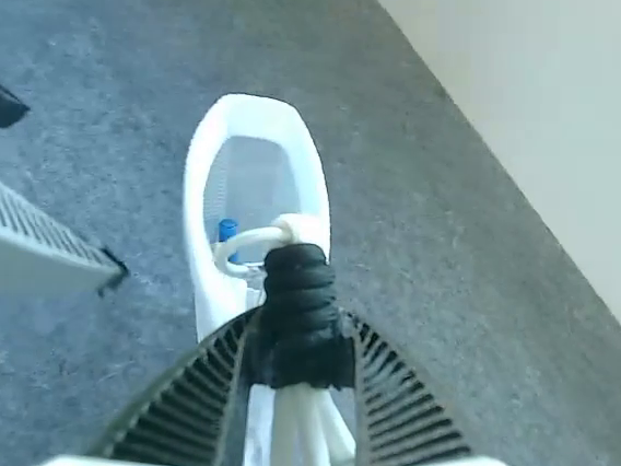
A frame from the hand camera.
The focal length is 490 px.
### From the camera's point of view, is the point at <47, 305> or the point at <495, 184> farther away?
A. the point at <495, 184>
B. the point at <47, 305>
A.

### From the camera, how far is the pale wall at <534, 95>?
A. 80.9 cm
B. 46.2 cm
B.

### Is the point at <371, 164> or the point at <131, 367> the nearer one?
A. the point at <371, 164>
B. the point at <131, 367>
B.

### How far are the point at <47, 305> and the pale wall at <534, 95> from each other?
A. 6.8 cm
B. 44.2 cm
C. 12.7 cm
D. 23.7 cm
B.

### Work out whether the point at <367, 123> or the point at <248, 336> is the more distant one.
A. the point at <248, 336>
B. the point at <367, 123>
B.

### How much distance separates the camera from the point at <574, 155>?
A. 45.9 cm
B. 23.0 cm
A.

